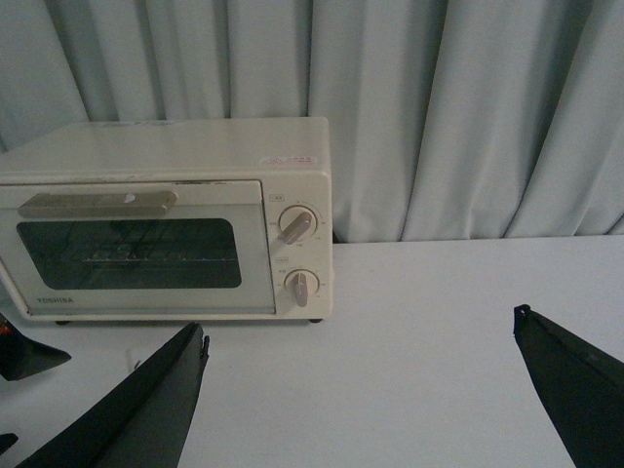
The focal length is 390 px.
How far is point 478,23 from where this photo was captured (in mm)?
436

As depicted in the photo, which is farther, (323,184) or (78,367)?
(78,367)

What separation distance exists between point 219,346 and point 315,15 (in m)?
0.394

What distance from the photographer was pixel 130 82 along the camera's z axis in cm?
49.0

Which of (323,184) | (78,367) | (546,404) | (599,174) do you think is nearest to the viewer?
(546,404)

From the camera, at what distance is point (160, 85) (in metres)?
0.498

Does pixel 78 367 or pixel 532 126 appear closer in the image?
pixel 78 367

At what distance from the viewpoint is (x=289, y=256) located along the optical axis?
39.1cm

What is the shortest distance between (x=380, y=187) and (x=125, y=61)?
0.372 m

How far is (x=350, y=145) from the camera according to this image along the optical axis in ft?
1.716

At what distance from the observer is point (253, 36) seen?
0.453 m

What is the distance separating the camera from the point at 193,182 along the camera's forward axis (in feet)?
1.149

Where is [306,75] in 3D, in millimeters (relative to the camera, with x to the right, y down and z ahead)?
(-8, -206, 487)

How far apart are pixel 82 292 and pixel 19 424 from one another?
0.134 meters

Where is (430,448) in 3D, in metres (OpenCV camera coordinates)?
(0.104, 0.186, 0.340)

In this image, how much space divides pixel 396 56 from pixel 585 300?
397mm

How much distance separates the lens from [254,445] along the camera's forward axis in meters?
0.346
